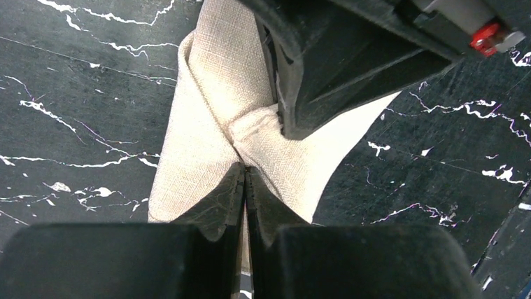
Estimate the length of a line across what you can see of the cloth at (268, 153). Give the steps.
True size: about 9.1 cm
Opposite edges: (173, 98), (324, 186)
Apparent size = sqrt((324 - 173)^2 + (186 - 98)^2) = 175 px
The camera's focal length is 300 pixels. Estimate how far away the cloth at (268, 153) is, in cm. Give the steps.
Depth = focal length * true size / apparent size = 300 * 9.1 / 175 = 15.6 cm
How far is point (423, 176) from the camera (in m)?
0.201
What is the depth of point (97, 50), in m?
0.143
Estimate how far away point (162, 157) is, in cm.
15.6
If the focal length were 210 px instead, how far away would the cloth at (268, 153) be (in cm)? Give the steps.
Depth = focal length * true size / apparent size = 210 * 9.1 / 175 = 10.9 cm
